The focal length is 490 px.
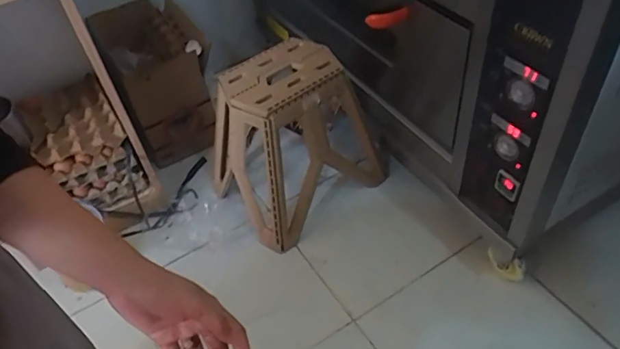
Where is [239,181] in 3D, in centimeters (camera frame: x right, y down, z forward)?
(-16.7, 1.7, 116.8)

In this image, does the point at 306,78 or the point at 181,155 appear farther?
the point at 181,155

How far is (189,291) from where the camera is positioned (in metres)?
0.419

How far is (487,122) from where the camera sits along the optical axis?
0.884 m

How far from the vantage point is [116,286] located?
1.353 ft

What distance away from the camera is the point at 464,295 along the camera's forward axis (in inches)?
44.53

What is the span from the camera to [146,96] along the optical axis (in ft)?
4.413

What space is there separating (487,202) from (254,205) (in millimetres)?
538

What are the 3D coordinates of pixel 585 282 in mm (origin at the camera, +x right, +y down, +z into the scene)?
(559, 220, 1003)

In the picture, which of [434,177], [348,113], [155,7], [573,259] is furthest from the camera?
[155,7]

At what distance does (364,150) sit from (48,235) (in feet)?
3.101

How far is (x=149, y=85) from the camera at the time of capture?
1344 mm

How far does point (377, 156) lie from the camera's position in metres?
1.269

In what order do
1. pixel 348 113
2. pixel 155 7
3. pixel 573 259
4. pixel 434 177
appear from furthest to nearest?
pixel 155 7 → pixel 348 113 → pixel 434 177 → pixel 573 259

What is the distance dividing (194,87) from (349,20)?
0.473 meters

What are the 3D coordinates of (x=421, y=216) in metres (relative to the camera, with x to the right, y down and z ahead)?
(0.277, 0.104, 1.223)

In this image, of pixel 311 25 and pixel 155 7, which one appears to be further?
pixel 155 7

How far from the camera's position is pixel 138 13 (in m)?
1.424

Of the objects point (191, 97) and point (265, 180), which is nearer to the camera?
point (265, 180)

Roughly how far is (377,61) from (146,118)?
0.656m

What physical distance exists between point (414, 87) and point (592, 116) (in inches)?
13.77

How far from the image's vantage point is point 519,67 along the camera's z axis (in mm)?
755

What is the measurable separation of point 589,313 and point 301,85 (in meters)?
0.774
